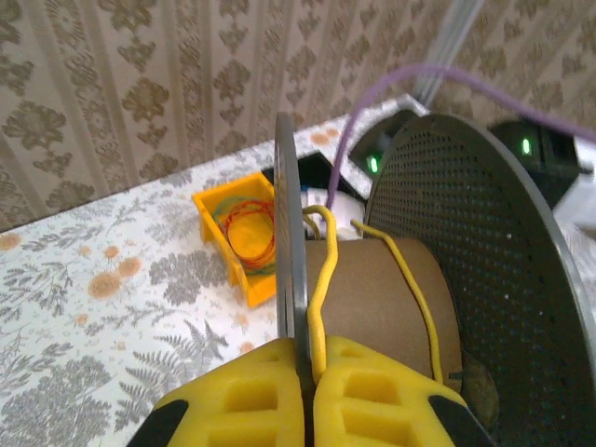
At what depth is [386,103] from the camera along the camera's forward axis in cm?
92.0

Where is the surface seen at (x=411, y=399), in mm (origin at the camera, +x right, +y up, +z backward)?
(19, -30, -62)

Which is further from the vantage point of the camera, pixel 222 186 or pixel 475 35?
pixel 475 35

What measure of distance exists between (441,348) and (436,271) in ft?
0.092

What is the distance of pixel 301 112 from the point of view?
29.54 inches

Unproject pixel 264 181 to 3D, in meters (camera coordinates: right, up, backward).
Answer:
(-0.057, 0.068, -0.577)

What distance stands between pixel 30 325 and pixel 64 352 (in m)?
0.061

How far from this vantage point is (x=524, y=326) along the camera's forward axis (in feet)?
0.311

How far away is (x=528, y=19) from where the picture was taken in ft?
2.365

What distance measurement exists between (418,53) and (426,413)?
94.0cm

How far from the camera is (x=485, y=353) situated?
0.113 m

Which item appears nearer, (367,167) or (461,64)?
(367,167)

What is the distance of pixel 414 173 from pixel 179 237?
484 millimetres

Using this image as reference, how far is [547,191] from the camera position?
27.9 cm

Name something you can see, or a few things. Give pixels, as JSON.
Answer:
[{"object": "yellow cable", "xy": [319, 279]}]

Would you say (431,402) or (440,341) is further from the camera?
(440,341)

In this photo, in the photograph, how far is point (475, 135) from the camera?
0.383 ft

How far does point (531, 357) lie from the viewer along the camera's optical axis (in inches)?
3.66
